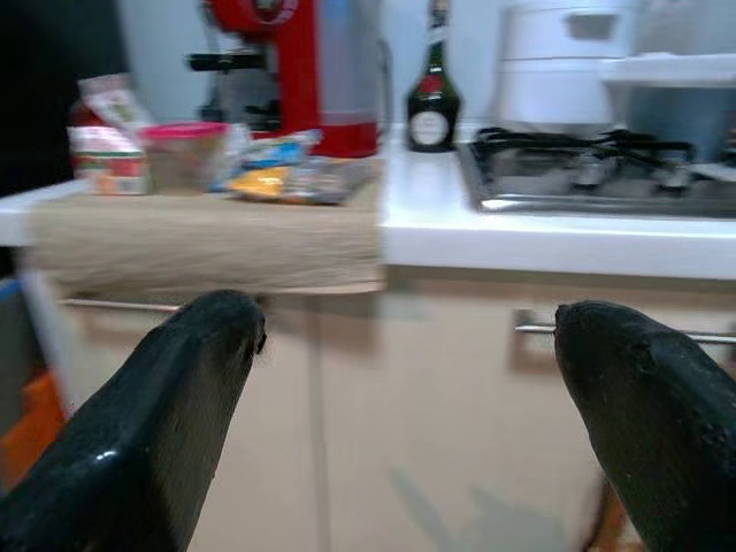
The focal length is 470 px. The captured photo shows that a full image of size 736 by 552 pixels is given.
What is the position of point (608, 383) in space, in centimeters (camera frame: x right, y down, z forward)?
(4.2, 2.0, 8.1)

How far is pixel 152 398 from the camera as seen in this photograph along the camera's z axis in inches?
2.43

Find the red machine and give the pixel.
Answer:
[294, 68]

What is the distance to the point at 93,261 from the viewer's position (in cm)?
43.0

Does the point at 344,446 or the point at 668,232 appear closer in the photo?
the point at 668,232

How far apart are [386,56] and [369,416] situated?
0.607 metres

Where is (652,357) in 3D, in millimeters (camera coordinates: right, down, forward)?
(43, 13, 70)

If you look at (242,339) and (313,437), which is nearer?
(242,339)

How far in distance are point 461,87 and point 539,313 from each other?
554mm

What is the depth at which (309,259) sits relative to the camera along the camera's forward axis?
404 millimetres

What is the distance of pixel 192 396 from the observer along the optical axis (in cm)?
6.9

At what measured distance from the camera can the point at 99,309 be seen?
1.561 feet

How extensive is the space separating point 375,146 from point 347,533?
56.8cm

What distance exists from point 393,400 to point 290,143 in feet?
0.968

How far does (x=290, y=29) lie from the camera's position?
653mm

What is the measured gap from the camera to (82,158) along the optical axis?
466 millimetres

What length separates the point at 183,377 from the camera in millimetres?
67

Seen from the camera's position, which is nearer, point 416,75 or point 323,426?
point 323,426
